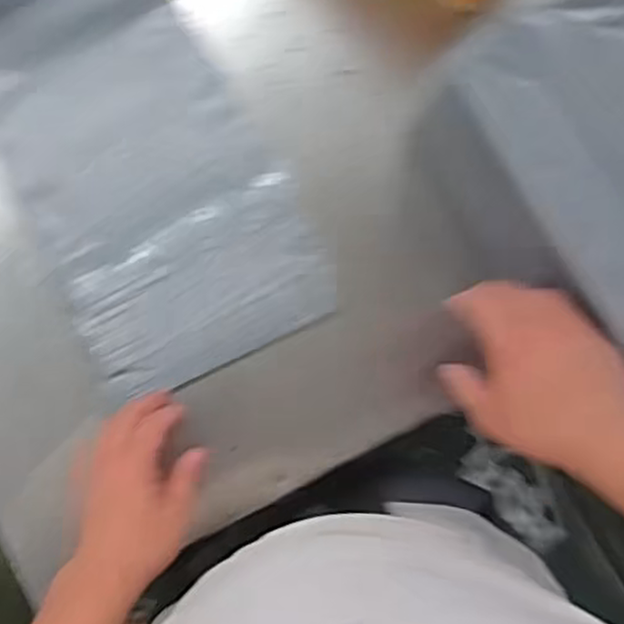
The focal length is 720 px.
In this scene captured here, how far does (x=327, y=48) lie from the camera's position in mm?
735

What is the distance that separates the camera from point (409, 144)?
73.5cm

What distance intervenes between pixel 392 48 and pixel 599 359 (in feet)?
1.217

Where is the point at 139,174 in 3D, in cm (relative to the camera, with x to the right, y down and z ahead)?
(-17.2, -13.4, 67.2)

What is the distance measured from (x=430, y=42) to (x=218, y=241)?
28.5 centimetres

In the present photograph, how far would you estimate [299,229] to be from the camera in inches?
26.51

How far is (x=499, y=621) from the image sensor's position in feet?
1.080

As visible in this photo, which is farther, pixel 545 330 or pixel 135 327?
pixel 135 327

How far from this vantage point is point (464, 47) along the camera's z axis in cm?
61.6

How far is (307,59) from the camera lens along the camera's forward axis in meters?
0.731

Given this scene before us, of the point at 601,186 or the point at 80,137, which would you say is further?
the point at 80,137

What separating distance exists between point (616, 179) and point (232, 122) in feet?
1.044

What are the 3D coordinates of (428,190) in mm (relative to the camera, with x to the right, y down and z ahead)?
(98, -116, 721)

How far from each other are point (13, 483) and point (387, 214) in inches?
17.58

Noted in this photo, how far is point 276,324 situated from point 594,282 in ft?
0.808

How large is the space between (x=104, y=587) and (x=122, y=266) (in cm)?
28.9

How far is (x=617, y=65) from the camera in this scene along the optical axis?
59.1cm

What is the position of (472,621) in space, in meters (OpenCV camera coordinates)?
(0.062, 0.131, 0.329)

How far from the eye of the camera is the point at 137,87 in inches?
26.73

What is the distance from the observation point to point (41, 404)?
636mm
